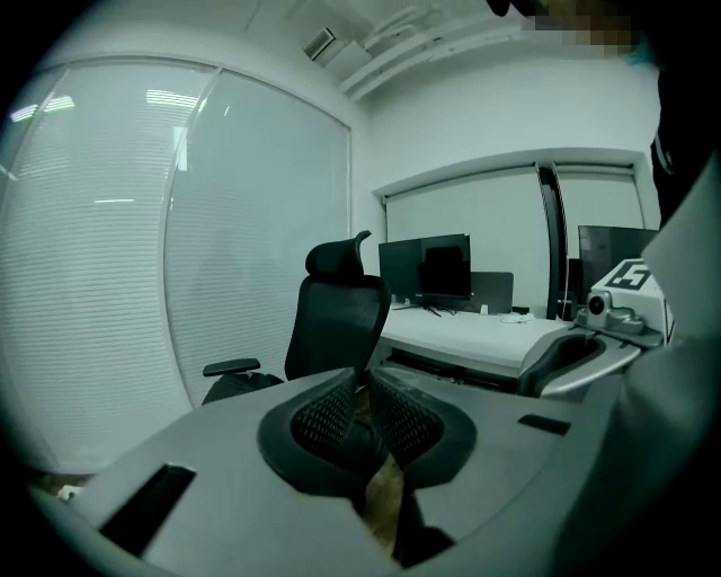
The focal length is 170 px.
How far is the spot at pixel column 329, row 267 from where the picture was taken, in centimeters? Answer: It's about 63.3 cm away.
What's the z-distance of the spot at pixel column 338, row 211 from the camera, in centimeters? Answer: I'd estimate 135.5 cm.
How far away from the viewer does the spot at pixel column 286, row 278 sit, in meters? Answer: Roughly 1.049 m.
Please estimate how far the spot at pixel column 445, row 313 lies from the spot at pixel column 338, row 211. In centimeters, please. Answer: Somewhere around 115.0 cm.
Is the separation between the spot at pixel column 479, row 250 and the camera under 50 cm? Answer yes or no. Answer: no
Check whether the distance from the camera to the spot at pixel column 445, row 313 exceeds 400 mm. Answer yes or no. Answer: yes
